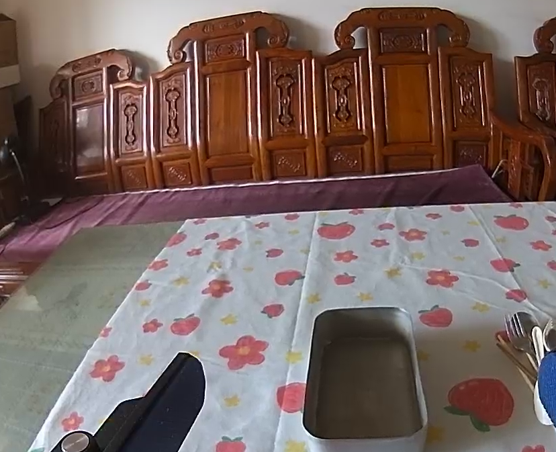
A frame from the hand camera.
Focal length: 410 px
| closest to lens, the spot at (535, 446) or the spot at (250, 17) | the spot at (535, 446) |
| distance from the desk at (37, 359) to the spot at (242, 36) | 1.4 meters |
| the desk at (37, 359) distance from viewpoint | 0.6 meters |
